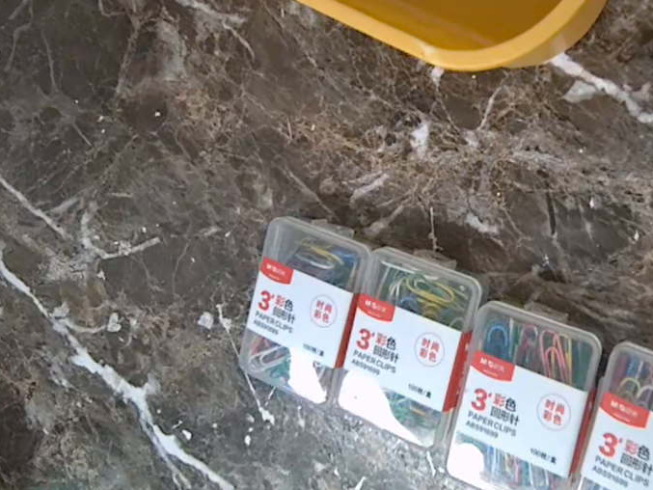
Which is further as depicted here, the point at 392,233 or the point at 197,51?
the point at 197,51

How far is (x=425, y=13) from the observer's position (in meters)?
0.28

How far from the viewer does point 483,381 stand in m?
0.25

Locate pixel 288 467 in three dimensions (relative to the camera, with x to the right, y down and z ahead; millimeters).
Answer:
(-13, 100, 342)

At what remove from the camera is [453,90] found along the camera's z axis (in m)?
0.28

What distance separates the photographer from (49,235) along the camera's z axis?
1.394 ft

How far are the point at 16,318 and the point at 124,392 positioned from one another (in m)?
0.09

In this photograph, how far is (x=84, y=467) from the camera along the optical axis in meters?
0.42

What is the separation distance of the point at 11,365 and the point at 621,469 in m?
0.36

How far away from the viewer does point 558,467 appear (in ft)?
0.79

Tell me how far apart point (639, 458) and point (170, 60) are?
0.959 feet

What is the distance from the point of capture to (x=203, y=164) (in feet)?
1.18

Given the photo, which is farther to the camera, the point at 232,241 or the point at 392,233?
the point at 232,241

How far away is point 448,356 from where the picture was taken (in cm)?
26.2

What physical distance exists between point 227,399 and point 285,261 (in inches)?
3.61

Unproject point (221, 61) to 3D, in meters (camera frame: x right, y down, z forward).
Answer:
(-0.048, -0.088, 0.350)

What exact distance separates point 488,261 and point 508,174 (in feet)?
0.12

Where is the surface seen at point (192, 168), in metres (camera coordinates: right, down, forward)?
(-0.063, -0.039, 0.364)

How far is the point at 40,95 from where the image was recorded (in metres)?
0.42

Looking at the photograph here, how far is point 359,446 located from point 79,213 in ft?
0.67
